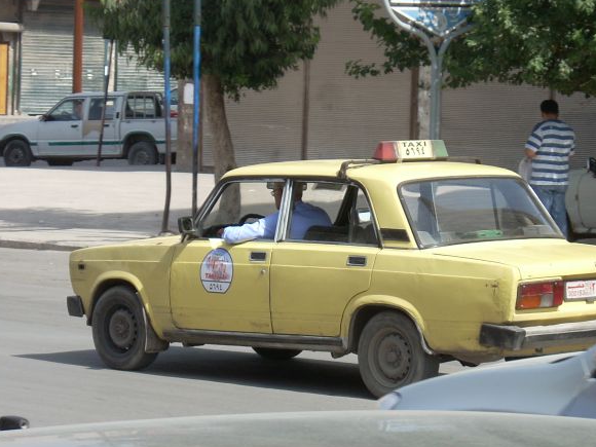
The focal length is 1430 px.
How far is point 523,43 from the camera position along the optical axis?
1614 cm

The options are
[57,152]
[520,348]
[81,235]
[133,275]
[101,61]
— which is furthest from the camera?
[101,61]

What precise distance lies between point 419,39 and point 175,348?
7.86 m

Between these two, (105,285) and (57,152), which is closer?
(105,285)

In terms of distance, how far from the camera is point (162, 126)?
113ft

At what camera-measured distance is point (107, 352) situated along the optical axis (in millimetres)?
10512

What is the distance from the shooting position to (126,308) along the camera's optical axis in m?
10.4

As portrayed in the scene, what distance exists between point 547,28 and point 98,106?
20.0 m

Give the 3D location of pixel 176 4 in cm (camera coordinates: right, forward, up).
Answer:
(-171, 2001, 307)

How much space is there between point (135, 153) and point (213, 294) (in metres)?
25.5

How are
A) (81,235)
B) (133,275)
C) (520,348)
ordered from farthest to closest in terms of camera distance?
(81,235) → (133,275) → (520,348)

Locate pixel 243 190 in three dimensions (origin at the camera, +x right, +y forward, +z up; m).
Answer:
(-0.43, 11.29, 0.26)

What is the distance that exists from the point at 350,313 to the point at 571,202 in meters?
10.2

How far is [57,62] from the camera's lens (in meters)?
57.2

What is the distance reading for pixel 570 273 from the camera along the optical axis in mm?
8651

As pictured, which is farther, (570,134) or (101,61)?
(101,61)

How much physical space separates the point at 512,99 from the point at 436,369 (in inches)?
714

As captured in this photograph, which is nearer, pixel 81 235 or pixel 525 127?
pixel 81 235

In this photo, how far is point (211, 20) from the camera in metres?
20.0

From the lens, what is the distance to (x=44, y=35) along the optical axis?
56.6 meters

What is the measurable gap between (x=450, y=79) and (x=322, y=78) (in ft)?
35.0

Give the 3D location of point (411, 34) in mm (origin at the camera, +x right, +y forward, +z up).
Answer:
(1450, 18184, 2415)

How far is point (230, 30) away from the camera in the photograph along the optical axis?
784 inches
